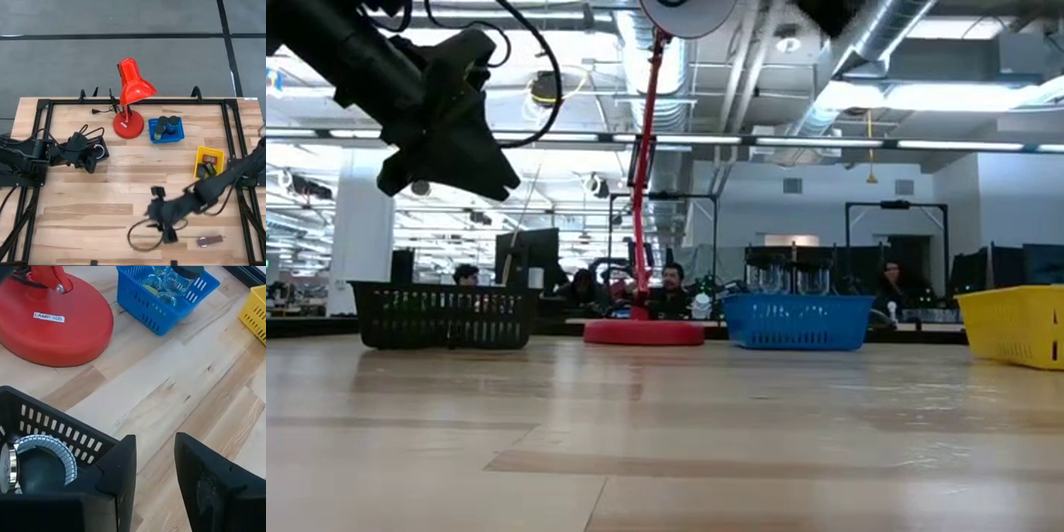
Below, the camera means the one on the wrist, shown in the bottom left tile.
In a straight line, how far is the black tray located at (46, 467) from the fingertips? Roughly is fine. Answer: 14 centimeters.
